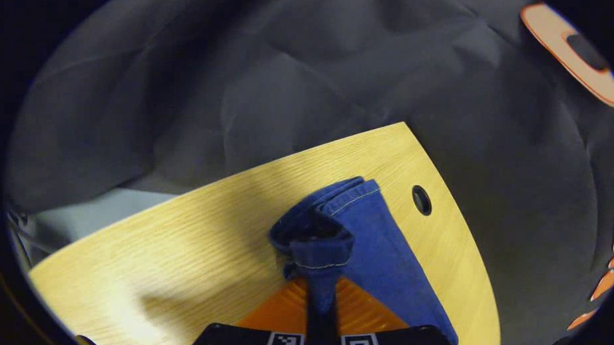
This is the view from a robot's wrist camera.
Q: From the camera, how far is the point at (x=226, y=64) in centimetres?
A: 32.4 cm
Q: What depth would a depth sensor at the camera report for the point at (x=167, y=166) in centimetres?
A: 51.2 cm
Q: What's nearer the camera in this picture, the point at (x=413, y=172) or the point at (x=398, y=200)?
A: The point at (x=398, y=200)
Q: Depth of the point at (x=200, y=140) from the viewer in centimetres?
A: 47.3 cm
